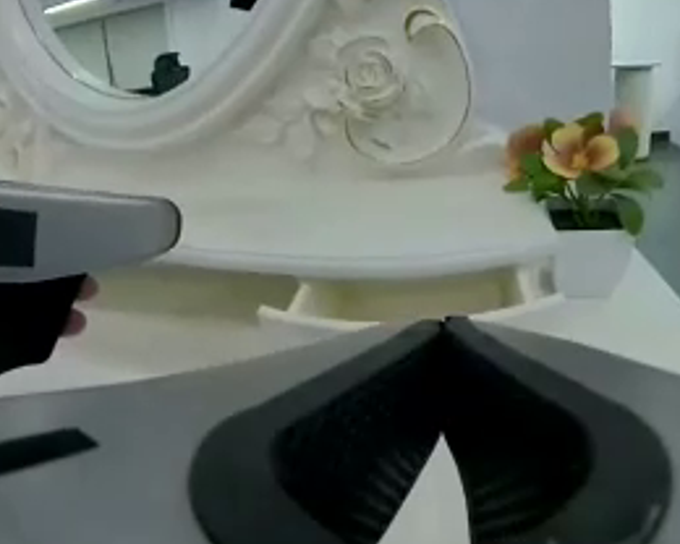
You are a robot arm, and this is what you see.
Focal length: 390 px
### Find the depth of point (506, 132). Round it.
31 centimeters

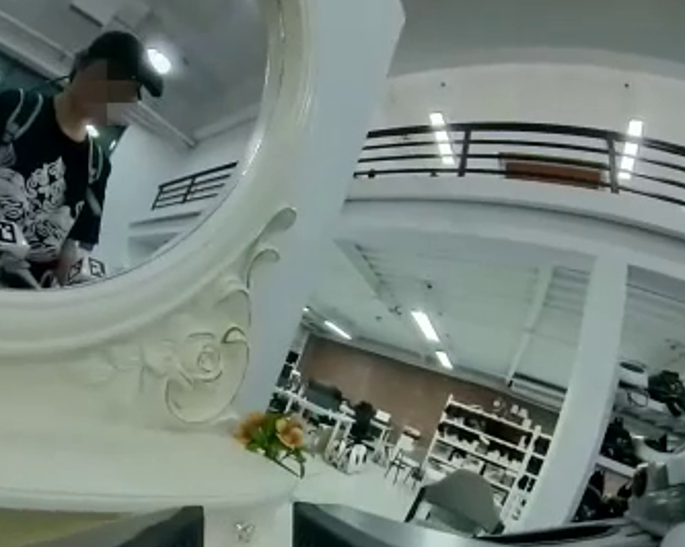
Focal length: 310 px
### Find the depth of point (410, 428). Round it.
436 centimeters

